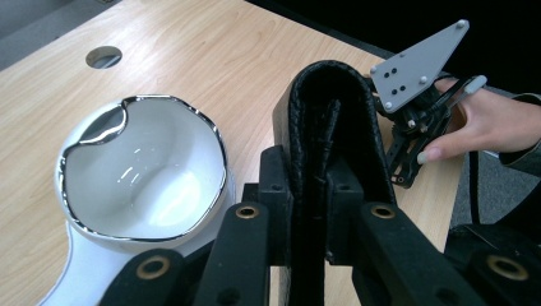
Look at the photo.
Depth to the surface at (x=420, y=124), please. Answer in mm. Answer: 265 mm.
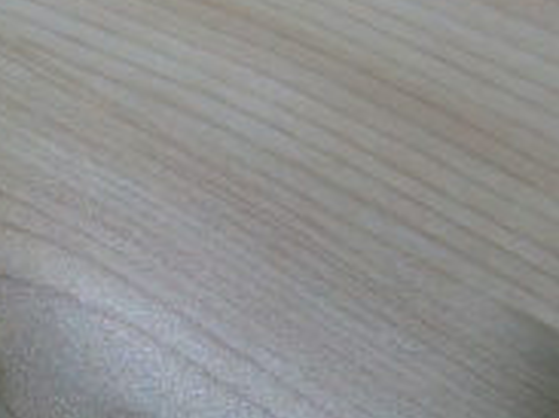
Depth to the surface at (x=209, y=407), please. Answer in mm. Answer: 94 mm.
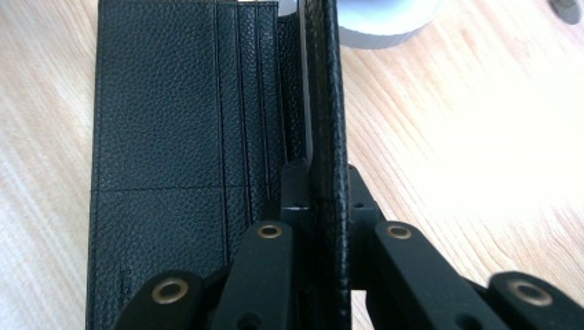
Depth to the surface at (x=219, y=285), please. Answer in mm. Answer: 63 mm.
